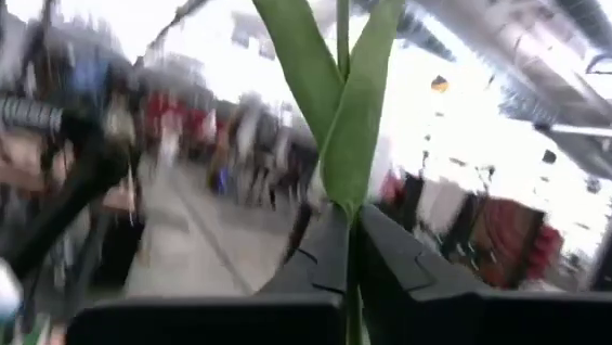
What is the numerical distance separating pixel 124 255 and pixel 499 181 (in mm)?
3838

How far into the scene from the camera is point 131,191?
5.757ft

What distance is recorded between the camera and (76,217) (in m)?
0.55

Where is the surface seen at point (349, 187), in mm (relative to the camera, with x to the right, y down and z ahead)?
(13, 4, 107)

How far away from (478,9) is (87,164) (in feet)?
10.26

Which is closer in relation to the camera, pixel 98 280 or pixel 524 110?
pixel 98 280

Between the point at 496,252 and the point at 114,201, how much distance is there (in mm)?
4016

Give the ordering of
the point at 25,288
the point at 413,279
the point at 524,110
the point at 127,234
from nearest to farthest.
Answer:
the point at 413,279, the point at 25,288, the point at 127,234, the point at 524,110

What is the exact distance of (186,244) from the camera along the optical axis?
3628 millimetres

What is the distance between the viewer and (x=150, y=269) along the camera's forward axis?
9.551 ft

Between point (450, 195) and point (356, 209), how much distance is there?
420.2 cm

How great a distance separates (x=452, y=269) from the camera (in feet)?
0.22

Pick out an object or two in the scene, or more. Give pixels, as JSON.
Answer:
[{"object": "green stem", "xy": [342, 24]}]

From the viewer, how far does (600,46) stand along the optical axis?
2.16 m

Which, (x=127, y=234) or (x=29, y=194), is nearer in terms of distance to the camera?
(x=29, y=194)

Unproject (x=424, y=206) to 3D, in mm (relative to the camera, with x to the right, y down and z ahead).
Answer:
(1349, 387, 4006)

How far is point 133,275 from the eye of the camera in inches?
107.49

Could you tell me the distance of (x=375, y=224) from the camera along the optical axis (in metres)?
0.09
